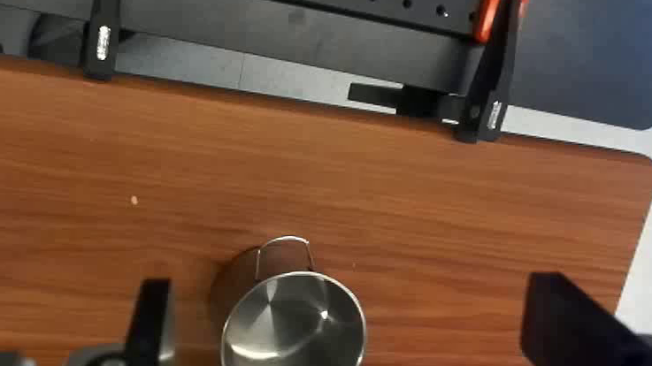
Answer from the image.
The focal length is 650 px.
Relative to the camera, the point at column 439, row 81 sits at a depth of 0.501 m.
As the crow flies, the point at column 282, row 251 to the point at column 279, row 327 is 0.063 m.
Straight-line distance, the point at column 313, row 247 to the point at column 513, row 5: 0.218 m.
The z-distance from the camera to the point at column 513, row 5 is 0.481 m.
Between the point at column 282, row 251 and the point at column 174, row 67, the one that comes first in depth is the point at column 282, row 251.
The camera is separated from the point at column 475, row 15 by 0.493 m.
